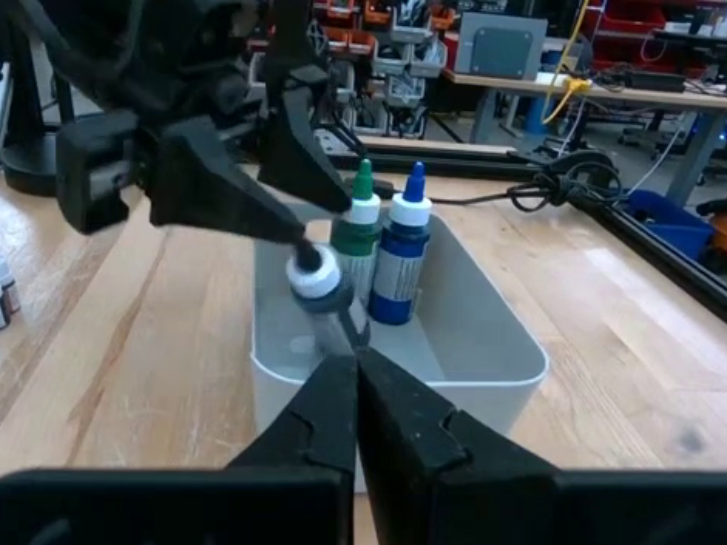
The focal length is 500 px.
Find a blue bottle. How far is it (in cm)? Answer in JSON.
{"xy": [406, 230], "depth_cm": 33.4}
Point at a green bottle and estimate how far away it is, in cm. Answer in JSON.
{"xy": [355, 230], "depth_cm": 32.9}
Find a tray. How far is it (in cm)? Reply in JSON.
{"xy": [465, 346], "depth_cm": 30.6}
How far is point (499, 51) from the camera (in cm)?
201.4
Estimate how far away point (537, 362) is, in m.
0.230
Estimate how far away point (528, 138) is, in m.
3.587
